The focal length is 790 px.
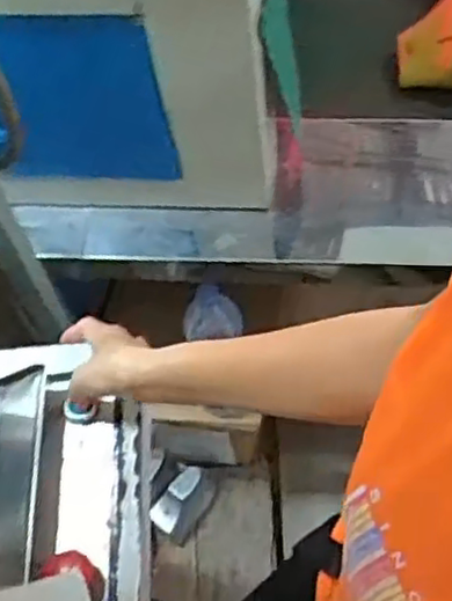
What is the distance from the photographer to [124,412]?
2.335 feet

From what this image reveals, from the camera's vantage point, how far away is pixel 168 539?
1.391m

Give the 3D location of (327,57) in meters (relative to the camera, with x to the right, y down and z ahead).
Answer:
(0.161, -0.387, 1.216)

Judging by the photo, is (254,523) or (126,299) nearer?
(126,299)

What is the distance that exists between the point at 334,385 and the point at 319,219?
40.6cm

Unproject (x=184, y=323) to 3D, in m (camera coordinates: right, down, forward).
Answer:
(-0.062, 0.034, 1.202)

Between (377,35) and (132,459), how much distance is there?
0.805 m

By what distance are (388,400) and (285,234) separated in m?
0.587

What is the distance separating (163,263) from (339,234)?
0.699 ft

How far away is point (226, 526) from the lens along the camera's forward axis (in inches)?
54.88

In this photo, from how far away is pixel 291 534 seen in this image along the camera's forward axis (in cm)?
147.2

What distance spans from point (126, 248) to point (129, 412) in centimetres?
28.8

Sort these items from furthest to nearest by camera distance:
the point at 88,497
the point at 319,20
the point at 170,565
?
the point at 170,565 → the point at 319,20 → the point at 88,497

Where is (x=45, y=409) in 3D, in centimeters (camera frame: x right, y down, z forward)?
(-16.1, 9.7, 72.8)

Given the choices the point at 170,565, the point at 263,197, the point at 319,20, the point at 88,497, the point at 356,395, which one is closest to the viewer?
the point at 356,395

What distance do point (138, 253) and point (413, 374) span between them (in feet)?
2.085

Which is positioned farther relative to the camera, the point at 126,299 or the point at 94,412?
the point at 126,299

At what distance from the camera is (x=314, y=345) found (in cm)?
58.1

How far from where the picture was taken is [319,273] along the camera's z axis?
0.947m

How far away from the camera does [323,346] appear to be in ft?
1.900

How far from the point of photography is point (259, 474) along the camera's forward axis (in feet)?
4.860

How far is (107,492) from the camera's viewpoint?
681mm

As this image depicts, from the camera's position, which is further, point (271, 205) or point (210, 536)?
point (210, 536)
